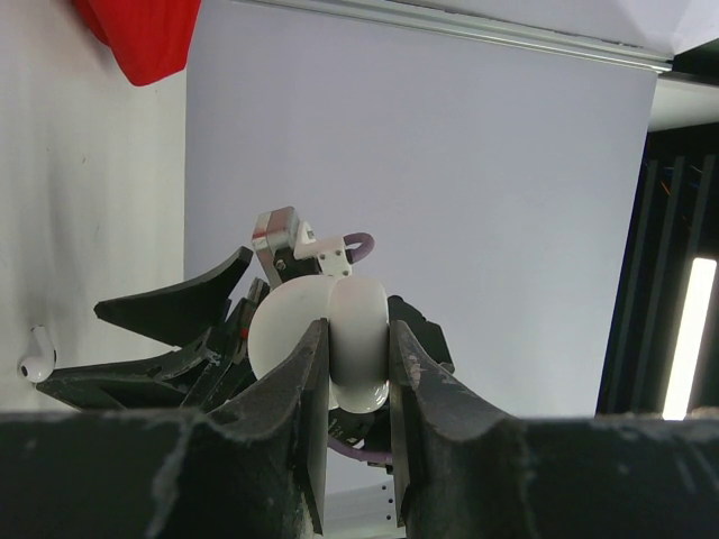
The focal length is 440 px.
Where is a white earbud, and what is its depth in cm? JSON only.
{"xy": [36, 370], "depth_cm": 24.9}
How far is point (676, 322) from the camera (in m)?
2.028
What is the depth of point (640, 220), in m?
2.173
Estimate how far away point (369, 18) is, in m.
0.763
